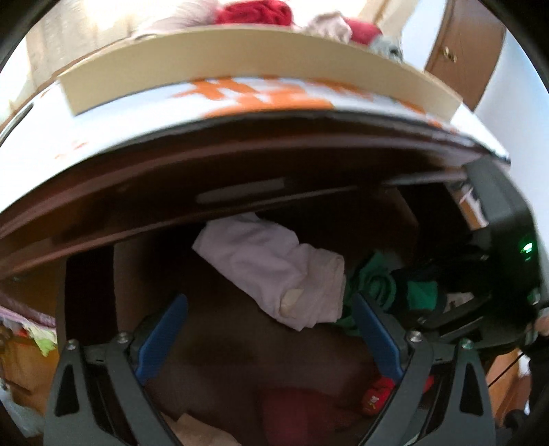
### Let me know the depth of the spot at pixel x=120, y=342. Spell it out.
Six centimetres

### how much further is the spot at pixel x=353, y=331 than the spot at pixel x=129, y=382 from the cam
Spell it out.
Twelve centimetres

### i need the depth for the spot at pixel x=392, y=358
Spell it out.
Six centimetres

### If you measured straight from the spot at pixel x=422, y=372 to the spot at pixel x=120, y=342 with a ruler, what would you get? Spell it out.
Twelve centimetres

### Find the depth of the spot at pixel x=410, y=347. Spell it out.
Six centimetres

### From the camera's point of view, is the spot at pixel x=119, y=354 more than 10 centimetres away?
No

